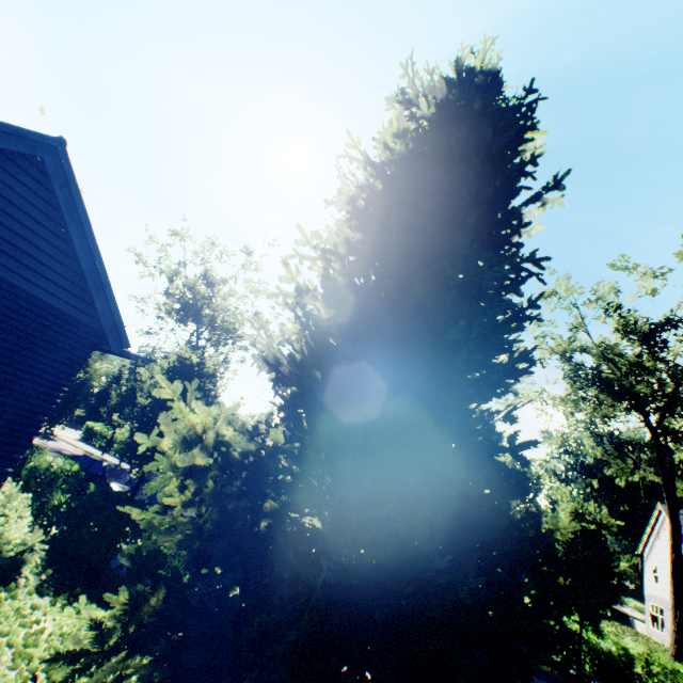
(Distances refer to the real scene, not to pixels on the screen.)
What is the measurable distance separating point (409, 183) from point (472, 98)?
1.60 m

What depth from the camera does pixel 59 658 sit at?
2523 millimetres

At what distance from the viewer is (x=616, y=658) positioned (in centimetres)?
1567

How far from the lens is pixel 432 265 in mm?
5305

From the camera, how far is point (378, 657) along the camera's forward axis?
3088mm

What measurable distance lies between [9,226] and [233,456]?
5.46 meters

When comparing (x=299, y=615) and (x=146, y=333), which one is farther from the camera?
(x=146, y=333)

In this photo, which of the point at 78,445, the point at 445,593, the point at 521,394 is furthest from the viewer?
the point at 78,445

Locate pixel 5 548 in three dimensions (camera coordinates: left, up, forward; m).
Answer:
(5.25, -3.23, 5.34)

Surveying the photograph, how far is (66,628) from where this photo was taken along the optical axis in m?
5.27

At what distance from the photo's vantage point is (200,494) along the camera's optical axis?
3.40 metres

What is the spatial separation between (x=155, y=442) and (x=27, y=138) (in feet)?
16.2

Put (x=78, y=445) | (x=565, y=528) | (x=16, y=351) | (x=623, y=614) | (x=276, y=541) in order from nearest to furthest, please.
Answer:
(x=276, y=541) < (x=565, y=528) < (x=16, y=351) < (x=78, y=445) < (x=623, y=614)

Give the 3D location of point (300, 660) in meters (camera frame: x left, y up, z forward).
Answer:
(0.38, -2.94, 3.15)

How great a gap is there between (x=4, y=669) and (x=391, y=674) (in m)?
4.10

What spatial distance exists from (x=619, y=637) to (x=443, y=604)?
37309 mm

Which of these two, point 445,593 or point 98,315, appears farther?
point 98,315

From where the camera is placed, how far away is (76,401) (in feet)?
54.6

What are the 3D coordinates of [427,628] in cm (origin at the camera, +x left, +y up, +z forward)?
(-73, -243, 289)

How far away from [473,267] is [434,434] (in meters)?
4.02

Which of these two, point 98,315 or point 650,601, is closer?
point 98,315

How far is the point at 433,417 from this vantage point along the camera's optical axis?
480cm

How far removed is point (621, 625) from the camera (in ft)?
104
